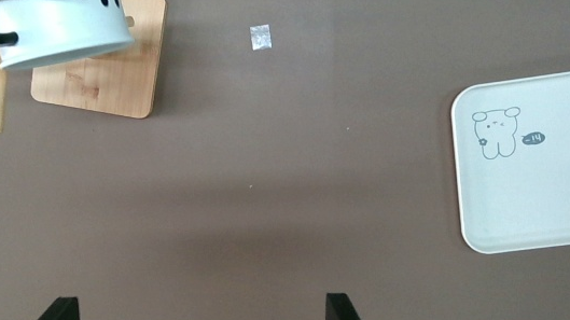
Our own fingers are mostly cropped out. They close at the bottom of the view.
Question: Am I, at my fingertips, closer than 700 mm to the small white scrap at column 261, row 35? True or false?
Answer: True

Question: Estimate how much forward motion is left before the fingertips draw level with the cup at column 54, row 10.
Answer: 9.4 cm

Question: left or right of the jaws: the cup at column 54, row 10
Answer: Left

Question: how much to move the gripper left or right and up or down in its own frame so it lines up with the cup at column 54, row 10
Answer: Left by 9.5 cm, up by 13.5 cm

